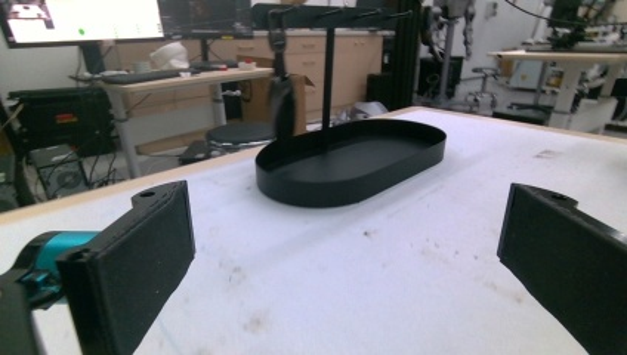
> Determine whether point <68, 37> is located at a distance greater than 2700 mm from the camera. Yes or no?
No
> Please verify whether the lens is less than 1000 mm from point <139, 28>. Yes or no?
No
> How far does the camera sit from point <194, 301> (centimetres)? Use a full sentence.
From the lens, point <194, 301> is about 21.5 cm away.
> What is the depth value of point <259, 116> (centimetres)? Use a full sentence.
The camera is separated from point <259, 116> by 226.3 cm.
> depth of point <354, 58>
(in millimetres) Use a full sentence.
From where the picture was taken, point <354, 58> is about 3221 mm away.
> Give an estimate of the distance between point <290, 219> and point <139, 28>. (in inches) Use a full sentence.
Point <290, 219> and point <139, 28> are 63.2 in apart.
